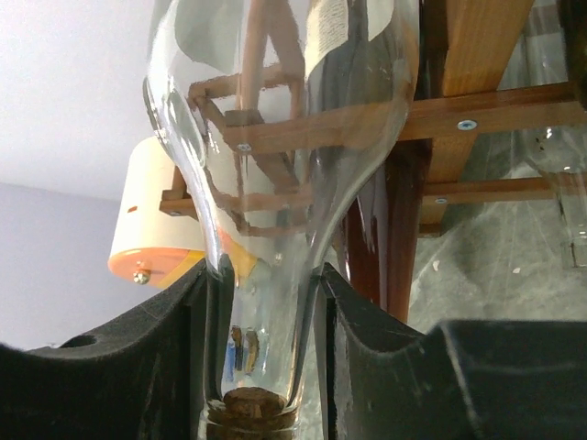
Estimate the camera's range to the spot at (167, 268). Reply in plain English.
The z-distance from the camera to the spot at (167, 268) is 0.524 m.
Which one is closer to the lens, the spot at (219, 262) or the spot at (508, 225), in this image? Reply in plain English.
Weighing the spot at (219, 262) against the spot at (508, 225) for camera distance, the nearer is the spot at (219, 262).
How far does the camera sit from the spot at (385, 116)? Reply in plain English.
The distance from the camera to the spot at (385, 116) is 0.121 m.
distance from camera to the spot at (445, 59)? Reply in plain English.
The estimated depth of the spot at (445, 59) from the camera is 0.145 m.
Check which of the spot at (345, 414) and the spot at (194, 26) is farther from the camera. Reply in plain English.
Depth comparison of the spot at (345, 414) and the spot at (194, 26): the farther is the spot at (194, 26).
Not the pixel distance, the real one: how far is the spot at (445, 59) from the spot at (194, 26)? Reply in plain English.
The estimated distance from the spot at (194, 26) to the spot at (445, 59) is 0.090 m.
